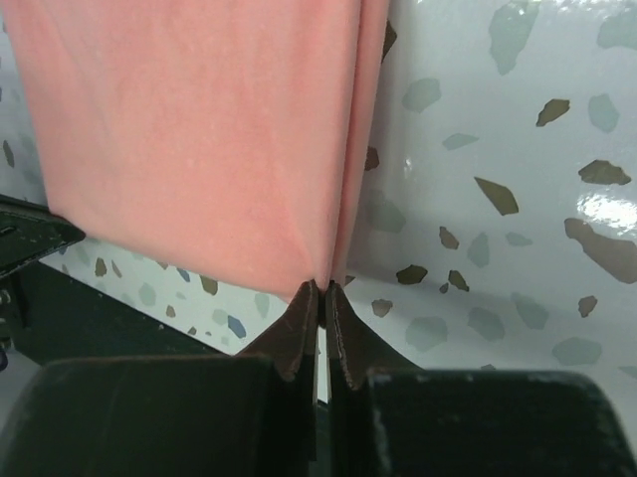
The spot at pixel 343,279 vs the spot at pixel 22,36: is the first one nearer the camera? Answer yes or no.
yes

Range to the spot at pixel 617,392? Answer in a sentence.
The scene depth at the spot at pixel 617,392 is 14.1 cm.

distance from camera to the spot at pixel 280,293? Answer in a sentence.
The spot at pixel 280,293 appears at a camera distance of 17.1 cm.

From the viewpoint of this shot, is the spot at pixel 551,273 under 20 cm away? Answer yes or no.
yes

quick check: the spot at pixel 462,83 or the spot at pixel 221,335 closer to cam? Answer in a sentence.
Weighing the spot at pixel 462,83 against the spot at pixel 221,335 for camera distance, the nearer is the spot at pixel 462,83.

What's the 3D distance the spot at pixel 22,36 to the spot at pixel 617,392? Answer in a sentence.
As the crow flies, the spot at pixel 22,36 to the spot at pixel 617,392 is 33.2 cm.

